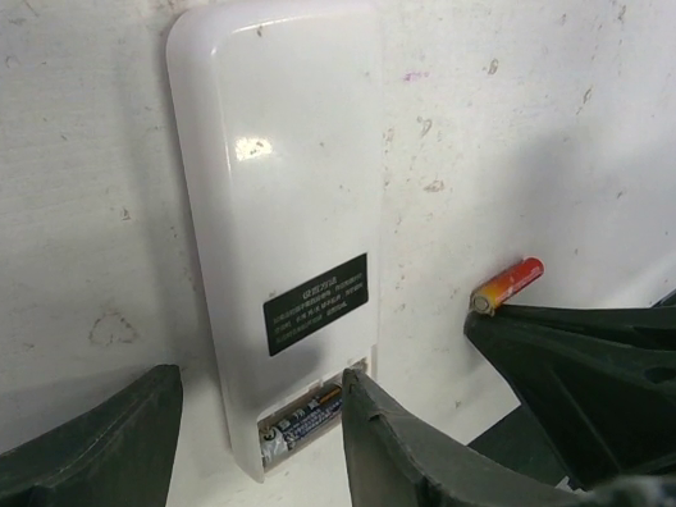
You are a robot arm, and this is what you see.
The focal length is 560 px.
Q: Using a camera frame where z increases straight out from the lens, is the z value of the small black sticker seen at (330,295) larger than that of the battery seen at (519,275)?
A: no
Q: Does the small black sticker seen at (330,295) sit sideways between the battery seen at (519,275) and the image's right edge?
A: no
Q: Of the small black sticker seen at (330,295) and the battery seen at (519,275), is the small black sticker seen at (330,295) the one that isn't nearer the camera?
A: no
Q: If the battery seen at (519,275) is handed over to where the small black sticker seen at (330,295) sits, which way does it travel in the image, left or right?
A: left
